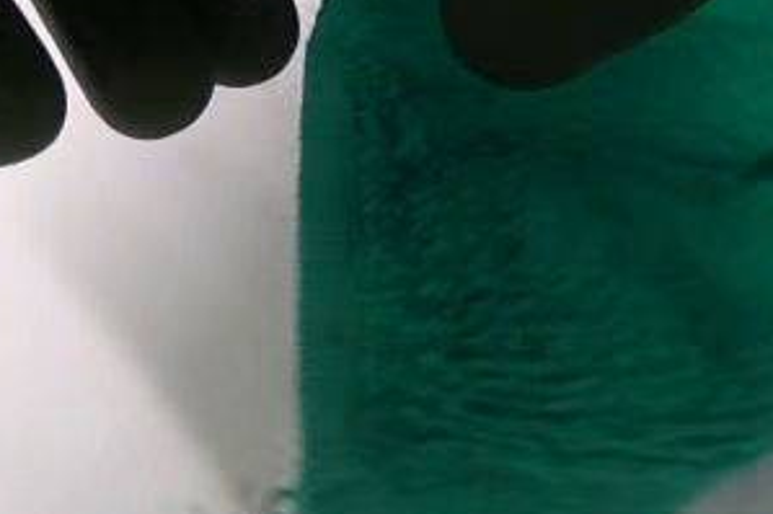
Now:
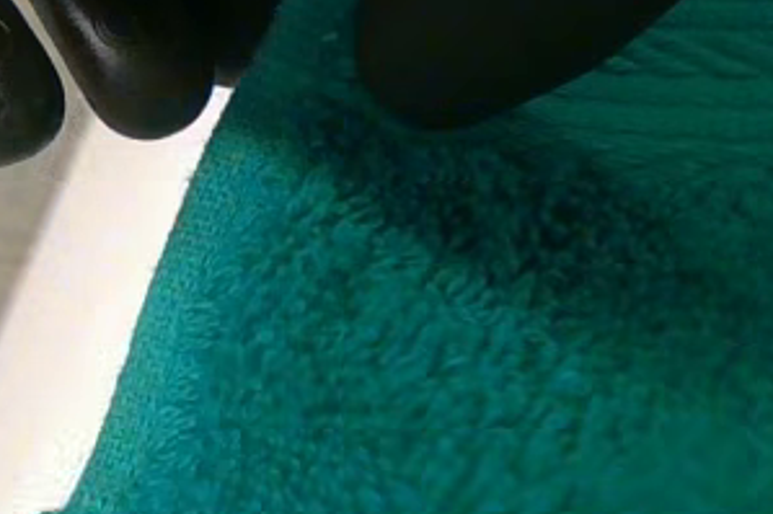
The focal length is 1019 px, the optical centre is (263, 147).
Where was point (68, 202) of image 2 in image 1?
out of view
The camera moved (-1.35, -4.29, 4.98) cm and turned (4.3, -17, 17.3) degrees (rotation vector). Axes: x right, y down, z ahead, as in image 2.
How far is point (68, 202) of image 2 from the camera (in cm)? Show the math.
In image 1: out of view, so can't triangulate
Depth ≈ 61.8 cm
